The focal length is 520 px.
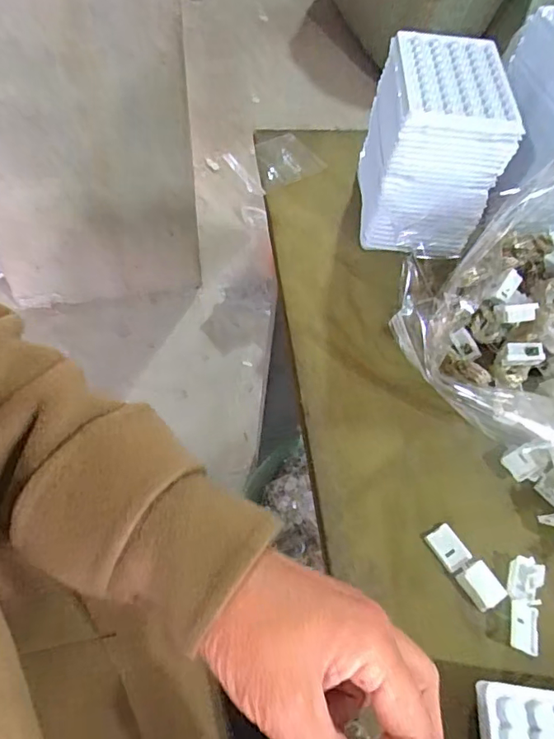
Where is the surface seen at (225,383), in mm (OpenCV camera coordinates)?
(-129, 34, 1309)

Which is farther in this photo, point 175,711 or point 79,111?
point 79,111

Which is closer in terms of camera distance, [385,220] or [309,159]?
[385,220]

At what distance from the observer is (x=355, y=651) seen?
0.702 ft

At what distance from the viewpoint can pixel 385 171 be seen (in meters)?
0.42

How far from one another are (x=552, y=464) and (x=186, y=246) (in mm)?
956

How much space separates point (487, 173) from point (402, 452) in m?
0.23

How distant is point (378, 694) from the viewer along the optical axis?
0.22 metres

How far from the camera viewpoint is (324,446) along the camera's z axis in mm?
378

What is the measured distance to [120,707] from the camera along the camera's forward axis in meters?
0.32

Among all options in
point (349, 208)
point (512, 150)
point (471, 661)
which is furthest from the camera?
point (349, 208)

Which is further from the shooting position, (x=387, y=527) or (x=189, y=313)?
(x=189, y=313)

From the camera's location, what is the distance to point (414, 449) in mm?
384

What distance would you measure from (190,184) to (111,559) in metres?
0.92

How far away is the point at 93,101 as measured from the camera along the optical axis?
2.827ft

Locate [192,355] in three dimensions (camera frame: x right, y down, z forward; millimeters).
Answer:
(-216, -37, 1342)

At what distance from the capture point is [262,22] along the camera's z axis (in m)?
2.06

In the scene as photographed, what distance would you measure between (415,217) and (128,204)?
75.2cm

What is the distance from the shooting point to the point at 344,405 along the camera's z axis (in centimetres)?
39.4

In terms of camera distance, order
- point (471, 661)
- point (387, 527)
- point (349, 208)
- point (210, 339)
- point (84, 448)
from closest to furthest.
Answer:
1. point (84, 448)
2. point (471, 661)
3. point (387, 527)
4. point (349, 208)
5. point (210, 339)

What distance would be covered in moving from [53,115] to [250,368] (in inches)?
26.07

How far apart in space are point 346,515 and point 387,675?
14.3 centimetres

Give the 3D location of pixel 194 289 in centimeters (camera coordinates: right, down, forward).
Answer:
(-20.5, -19.9, 129.8)
